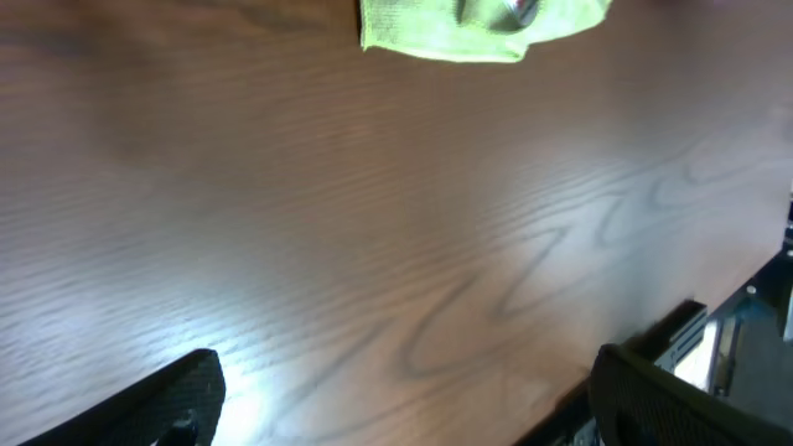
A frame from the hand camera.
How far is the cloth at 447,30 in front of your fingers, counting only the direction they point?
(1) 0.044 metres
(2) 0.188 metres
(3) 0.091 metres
2
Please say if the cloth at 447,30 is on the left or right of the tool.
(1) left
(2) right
2
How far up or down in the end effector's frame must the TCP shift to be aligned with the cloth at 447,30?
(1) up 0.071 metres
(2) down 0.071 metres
1
